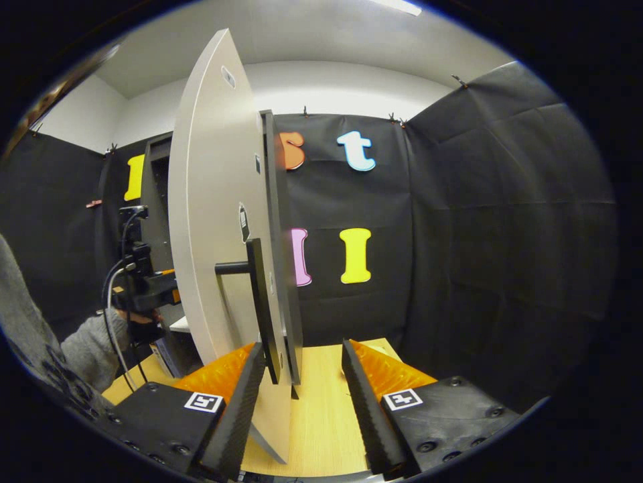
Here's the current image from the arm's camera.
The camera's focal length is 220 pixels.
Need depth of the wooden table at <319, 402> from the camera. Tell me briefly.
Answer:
From the lens, the wooden table at <319, 402> is about 49.2 centimetres away.
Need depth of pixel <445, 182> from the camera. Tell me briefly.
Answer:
From the lens, pixel <445, 182> is about 82.0 centimetres away.
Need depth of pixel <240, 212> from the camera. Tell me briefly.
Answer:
From the lens, pixel <240, 212> is about 23.0 centimetres away.
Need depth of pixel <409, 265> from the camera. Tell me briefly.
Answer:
From the lens, pixel <409, 265> is about 103.1 centimetres away.
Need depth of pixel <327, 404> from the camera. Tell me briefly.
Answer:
From the lens, pixel <327, 404> is about 48.6 centimetres away.
